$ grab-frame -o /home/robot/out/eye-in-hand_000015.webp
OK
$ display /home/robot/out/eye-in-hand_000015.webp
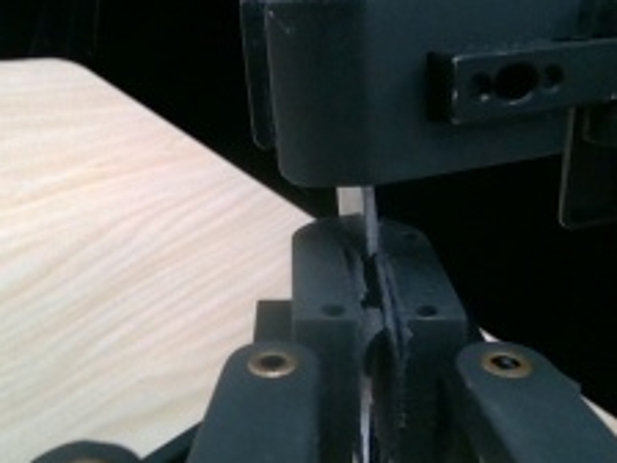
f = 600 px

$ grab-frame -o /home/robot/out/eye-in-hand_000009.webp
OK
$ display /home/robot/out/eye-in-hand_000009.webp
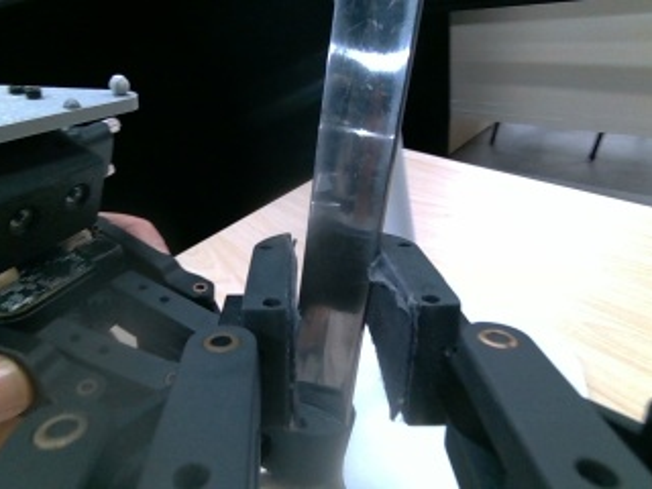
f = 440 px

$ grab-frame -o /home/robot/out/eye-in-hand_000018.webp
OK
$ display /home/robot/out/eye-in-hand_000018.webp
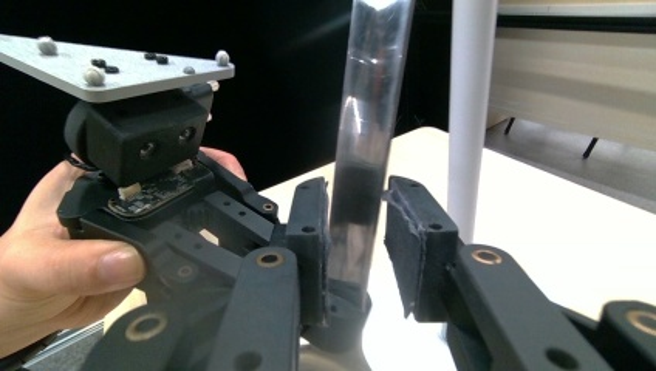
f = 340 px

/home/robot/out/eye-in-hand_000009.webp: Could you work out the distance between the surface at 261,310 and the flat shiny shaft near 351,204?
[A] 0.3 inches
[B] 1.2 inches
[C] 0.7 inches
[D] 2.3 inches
[B]

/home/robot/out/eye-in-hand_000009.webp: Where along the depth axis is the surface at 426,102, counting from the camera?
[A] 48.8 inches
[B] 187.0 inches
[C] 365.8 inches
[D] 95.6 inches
[A]

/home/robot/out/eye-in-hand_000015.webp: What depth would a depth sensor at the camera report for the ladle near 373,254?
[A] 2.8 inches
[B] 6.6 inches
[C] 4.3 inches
[C]

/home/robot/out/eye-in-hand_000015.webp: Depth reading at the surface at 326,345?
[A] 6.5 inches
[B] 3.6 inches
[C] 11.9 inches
[B]

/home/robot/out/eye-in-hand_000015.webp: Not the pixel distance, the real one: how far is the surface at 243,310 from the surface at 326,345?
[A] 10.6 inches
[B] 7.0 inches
[A]

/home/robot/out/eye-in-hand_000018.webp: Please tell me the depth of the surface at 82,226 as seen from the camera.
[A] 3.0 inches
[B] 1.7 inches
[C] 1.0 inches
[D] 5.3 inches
[D]

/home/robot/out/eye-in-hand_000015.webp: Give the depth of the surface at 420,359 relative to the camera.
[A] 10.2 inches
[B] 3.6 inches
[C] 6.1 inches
[B]

